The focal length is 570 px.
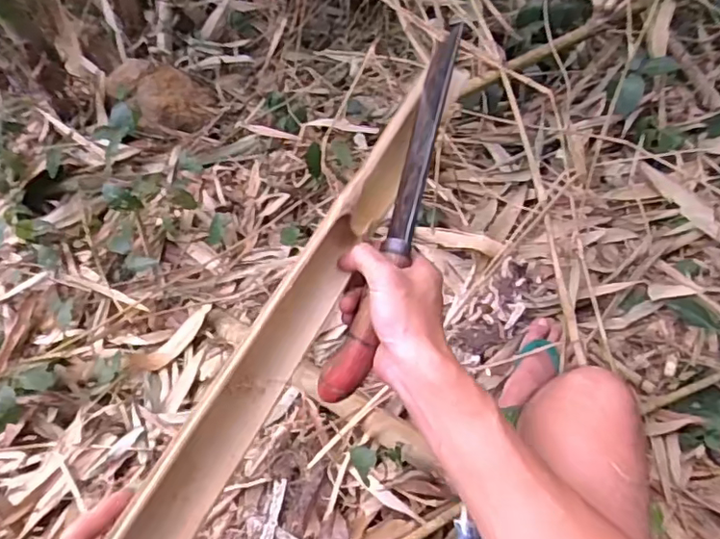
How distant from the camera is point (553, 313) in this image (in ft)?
3.30

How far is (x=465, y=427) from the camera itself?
398 millimetres

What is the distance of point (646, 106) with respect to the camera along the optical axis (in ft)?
4.04

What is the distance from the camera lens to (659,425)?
88.2 centimetres

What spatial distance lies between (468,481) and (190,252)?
994 mm

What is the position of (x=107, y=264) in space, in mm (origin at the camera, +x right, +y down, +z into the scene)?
(-562, -12, 1271)

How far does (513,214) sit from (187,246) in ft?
2.32

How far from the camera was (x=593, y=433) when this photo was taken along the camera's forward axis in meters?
0.43

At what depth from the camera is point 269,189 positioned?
1.33 m

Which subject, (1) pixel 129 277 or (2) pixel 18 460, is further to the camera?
(1) pixel 129 277

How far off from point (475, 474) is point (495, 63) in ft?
3.24

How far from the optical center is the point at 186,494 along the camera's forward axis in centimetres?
36.8

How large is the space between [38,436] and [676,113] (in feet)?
4.83

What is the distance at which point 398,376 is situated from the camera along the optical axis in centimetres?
42.6

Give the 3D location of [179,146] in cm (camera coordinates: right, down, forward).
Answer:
(-47.2, -32.1, 149.5)

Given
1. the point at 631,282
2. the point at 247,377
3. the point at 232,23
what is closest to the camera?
the point at 247,377

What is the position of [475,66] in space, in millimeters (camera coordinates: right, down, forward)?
(243, -424, 1196)

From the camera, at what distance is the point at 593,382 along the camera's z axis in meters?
0.46

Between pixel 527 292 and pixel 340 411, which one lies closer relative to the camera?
pixel 340 411

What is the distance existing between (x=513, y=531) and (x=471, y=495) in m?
0.04

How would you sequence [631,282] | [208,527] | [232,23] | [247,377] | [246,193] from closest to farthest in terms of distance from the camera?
1. [247,377]
2. [208,527]
3. [631,282]
4. [246,193]
5. [232,23]

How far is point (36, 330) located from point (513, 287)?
0.99 meters
